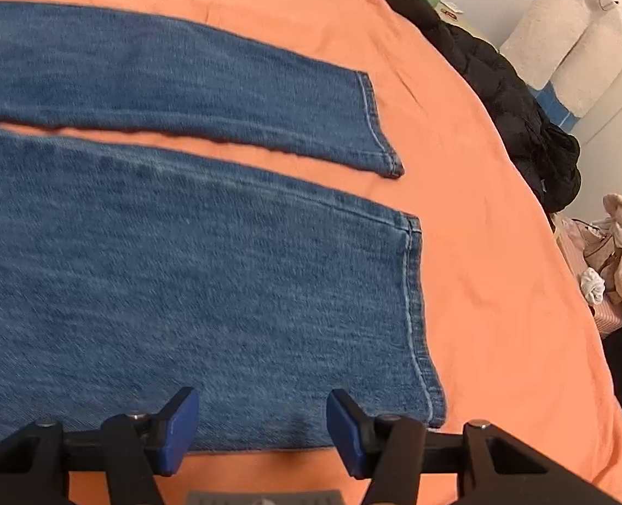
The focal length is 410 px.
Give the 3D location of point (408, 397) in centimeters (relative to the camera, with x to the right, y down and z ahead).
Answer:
(6.0, 8.5, 23.1)

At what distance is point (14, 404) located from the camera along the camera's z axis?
0.459 feet

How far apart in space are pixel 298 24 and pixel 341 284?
0.38 metres

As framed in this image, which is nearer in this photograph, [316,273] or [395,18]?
[316,273]

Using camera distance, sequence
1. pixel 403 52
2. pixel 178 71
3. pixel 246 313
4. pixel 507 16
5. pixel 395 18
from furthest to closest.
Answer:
pixel 507 16, pixel 395 18, pixel 403 52, pixel 178 71, pixel 246 313

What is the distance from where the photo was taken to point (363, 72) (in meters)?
0.43

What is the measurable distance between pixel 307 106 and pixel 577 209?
5.588 ft

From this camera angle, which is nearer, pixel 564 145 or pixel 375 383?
pixel 375 383

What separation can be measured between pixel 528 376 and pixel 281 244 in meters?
0.23

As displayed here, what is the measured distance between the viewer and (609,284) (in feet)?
3.34

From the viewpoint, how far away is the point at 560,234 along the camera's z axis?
1068mm

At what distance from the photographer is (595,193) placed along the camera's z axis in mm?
1483

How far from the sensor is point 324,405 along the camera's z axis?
8.31 inches

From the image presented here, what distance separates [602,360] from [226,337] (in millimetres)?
407

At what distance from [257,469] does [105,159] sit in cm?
20.1

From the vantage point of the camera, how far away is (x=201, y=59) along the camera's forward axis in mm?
343

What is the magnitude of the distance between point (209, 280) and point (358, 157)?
18.4 cm

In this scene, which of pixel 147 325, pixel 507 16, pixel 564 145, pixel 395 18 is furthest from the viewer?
pixel 507 16

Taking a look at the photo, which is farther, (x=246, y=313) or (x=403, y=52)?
(x=403, y=52)

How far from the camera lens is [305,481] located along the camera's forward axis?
188 mm

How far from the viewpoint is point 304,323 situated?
0.767 ft

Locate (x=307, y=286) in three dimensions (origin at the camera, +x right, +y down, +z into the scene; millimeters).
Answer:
(-2, 20, 248)

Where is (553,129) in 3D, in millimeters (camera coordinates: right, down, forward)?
(622, -330, 894)
